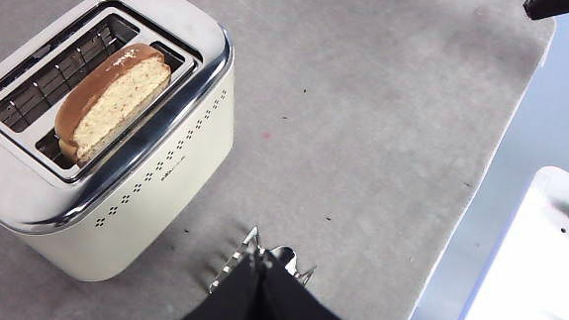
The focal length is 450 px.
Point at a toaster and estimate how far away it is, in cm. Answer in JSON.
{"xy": [92, 215], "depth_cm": 35.0}
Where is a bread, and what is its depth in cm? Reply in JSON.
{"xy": [126, 83], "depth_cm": 33.7}
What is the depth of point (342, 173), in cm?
56.4
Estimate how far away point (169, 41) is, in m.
0.42
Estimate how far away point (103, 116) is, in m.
0.34
